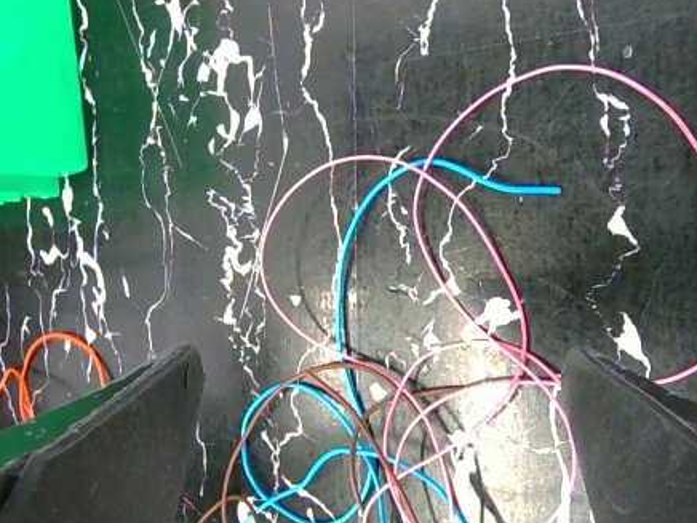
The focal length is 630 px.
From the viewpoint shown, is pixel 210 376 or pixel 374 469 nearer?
pixel 374 469

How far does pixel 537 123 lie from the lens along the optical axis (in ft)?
0.62

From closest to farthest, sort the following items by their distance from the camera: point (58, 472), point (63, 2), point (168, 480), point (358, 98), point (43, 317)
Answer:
point (58, 472), point (168, 480), point (358, 98), point (63, 2), point (43, 317)

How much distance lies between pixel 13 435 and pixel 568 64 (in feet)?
0.55

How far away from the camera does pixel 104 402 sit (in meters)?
0.11

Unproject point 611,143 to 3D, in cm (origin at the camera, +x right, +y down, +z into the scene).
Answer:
(7.6, -3.4, 17.8)

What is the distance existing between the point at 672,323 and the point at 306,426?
0.461 feet

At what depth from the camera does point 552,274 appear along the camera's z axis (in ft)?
0.62

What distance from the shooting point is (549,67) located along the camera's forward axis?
0.19 m

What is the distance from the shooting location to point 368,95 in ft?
0.73

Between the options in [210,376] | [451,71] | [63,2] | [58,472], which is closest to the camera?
[58,472]

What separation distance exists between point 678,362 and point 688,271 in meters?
0.03

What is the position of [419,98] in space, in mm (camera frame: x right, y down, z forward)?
(24, -55, 212)

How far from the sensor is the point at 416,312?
21.7cm

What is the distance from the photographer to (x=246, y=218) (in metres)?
0.26

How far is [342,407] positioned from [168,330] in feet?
0.32

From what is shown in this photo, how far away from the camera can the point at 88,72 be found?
309 mm

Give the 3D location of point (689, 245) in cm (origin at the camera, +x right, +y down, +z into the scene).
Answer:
(9.5, -0.5, 16.7)

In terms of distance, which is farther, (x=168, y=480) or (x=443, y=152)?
(x=443, y=152)

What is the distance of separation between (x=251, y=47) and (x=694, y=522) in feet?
0.74

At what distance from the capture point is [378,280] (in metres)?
0.23

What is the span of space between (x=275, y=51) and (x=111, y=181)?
0.368 feet

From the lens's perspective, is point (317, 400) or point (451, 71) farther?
point (317, 400)
